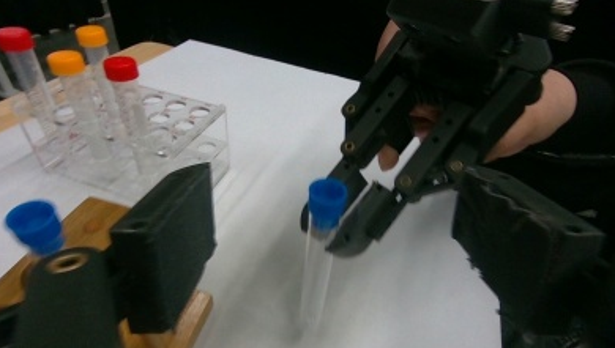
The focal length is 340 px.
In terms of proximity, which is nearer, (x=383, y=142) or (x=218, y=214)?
(x=383, y=142)

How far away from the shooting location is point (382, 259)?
281 millimetres

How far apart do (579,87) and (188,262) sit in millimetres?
258

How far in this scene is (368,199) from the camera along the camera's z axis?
157 mm

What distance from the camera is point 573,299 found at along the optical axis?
0.07 metres

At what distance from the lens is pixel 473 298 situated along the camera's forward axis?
26.1 cm

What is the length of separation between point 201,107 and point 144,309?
25.0 centimetres

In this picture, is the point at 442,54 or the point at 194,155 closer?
the point at 442,54

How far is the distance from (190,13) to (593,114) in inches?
52.13

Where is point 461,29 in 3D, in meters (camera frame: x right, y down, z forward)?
(0.062, -0.059, 0.139)

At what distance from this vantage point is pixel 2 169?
311 millimetres

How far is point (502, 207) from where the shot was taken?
0.243 feet

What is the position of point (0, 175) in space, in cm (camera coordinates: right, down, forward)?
(-28.2, 0.1, 30.6)

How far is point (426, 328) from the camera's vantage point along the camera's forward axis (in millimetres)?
239

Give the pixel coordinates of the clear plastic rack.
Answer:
(182, 133)

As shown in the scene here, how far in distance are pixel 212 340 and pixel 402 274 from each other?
14.9cm

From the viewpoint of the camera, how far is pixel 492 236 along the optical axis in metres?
0.08
